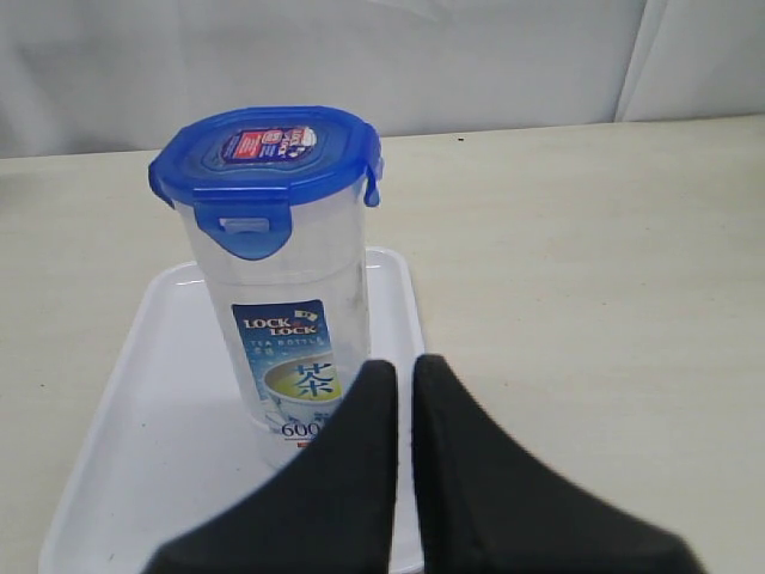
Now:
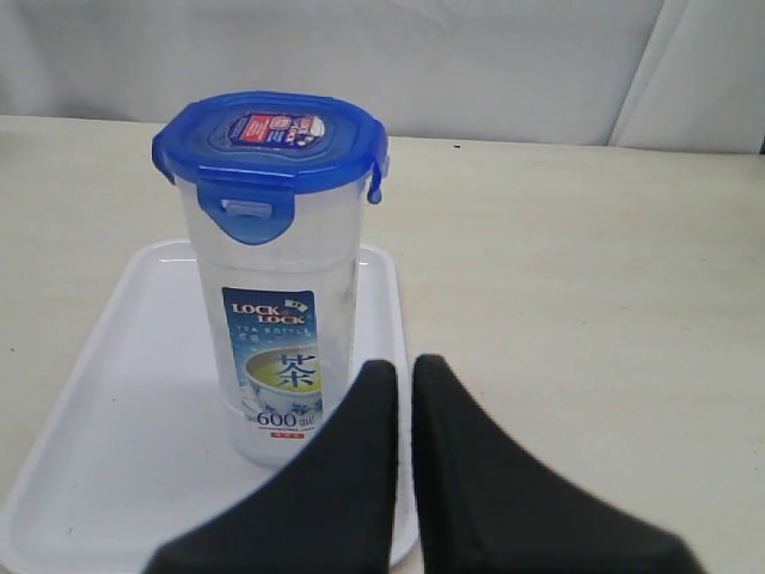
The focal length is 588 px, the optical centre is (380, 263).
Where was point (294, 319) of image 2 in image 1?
[306, 329]
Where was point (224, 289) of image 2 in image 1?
[233, 307]
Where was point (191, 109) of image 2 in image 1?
[184, 133]
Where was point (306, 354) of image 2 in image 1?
[322, 362]
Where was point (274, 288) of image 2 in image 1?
[282, 301]
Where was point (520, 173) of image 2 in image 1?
[526, 160]
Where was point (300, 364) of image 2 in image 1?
[317, 372]
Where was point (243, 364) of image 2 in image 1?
[261, 378]
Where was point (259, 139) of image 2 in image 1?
[252, 155]
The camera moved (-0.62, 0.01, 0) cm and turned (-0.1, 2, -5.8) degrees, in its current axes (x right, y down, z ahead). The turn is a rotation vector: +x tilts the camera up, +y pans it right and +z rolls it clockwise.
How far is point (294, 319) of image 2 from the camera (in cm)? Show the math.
In image 1: (306, 329)
Lens distortion: small
Without the rotation = (306, 329) rotated by (0.1, -2, 5.8) degrees = (279, 319)
Shift in x = 279 − 294 = -15 px
Pixels from centre = 279 − 380 = -101 px
Depth = (focal length × move right − pixels from centre × move ahead) ÷ shift = (588 × (-0.62) − (-101) × 0) ÷ (-15) = (-364.56 − 0) ÷ (-15) = -364.56 ÷ (-15) = 24.3 cm
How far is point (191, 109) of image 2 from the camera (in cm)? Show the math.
In image 1: (184, 133)
Lens distortion: small
Without the rotation = (184, 133) rotated by (0.1, -2, 5.8) degrees = (175, 110)
Shift in x = 175 − 191 = -16 px
Pixels from centre = 175 − 380 = -205 px
Depth = (focal length × move right − pixels from centre × move ahead) ÷ shift = (588 × (-0.62) − (-205) × 0) ÷ (-16) = (-364.56 − 0) ÷ (-16) = -364.56 ÷ (-16) = 22.8 cm
